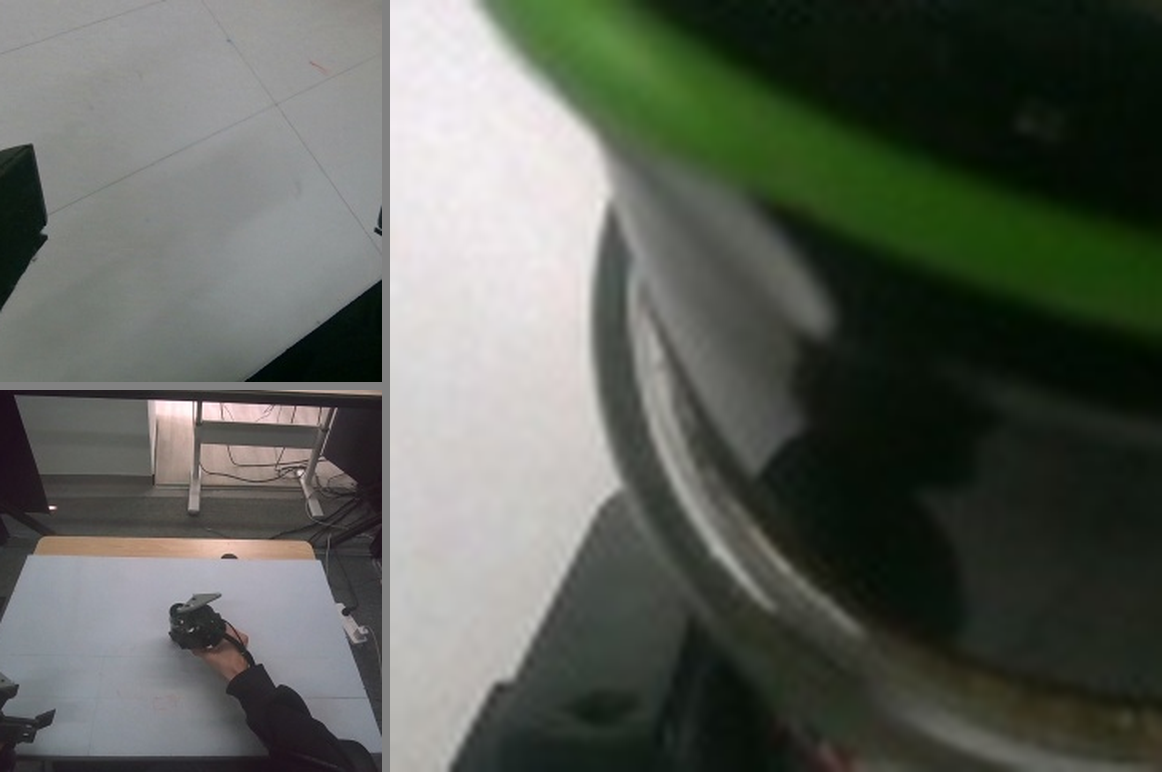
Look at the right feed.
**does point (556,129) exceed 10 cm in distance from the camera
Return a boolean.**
True

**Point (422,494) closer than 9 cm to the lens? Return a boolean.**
False

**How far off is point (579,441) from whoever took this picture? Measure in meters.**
Point (579,441) sits about 0.147 m away.

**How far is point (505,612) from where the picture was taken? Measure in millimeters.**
Depth: 139 mm.

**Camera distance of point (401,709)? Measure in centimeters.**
That's 13.5 cm.

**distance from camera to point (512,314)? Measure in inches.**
The depth is 6.1 in.

